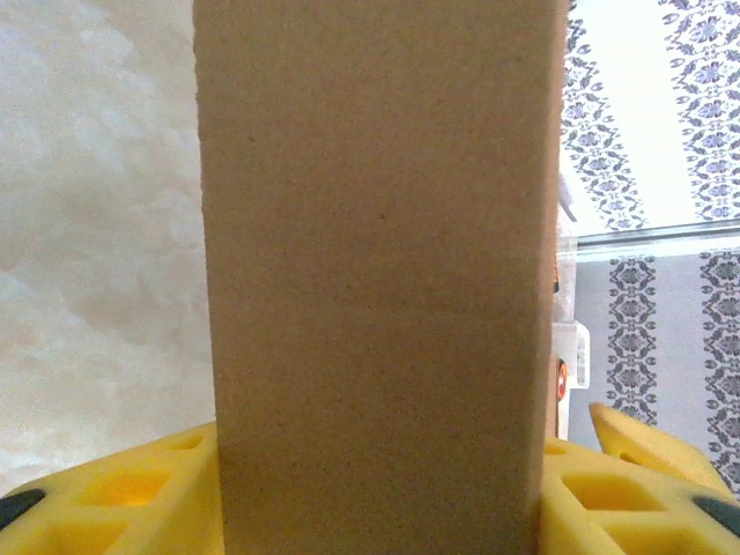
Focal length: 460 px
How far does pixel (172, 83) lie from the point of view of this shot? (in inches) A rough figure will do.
9 inches from the camera.

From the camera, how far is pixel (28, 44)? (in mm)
It's 176 millimetres away.

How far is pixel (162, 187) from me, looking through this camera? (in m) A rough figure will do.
Close to 0.21 metres.

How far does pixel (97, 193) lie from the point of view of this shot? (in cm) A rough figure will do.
It's roughly 19 centimetres from the lens.

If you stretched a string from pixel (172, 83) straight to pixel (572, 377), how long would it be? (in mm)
I'd say 576 millimetres.

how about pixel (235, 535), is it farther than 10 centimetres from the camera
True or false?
false

